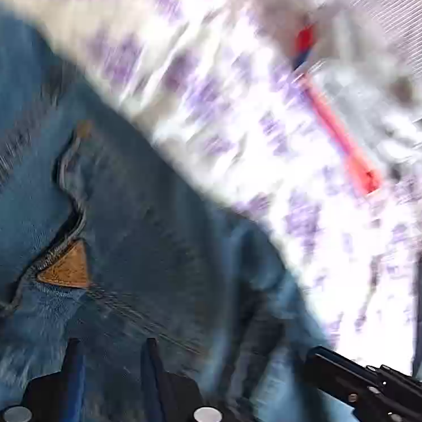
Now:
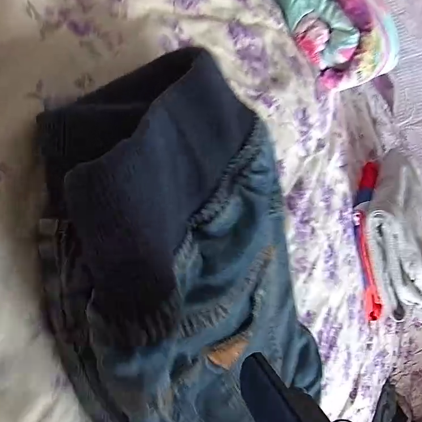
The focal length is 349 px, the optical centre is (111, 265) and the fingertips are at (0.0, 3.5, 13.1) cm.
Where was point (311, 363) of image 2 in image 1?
[264, 257]
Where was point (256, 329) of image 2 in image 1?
[109, 230]
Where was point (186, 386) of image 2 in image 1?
[9, 319]
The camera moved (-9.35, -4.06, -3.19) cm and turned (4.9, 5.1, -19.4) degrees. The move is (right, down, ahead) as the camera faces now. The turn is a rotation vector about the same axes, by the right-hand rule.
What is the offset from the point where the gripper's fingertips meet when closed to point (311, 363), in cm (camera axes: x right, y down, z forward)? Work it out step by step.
Same point in image 1: (264, 257)
Lens distortion: too large to triangulate
Depth ~ 25.1 cm
Right of the camera ~ 17.0 cm
Down from the camera ~ 8.3 cm
Offset = (right, down, depth) - fingertips = (17.0, 8.3, 25.1) - (0.0, 3.5, 13.1) = (17.0, 4.8, 12.0) cm
Would closing now pinch that exact spot? no
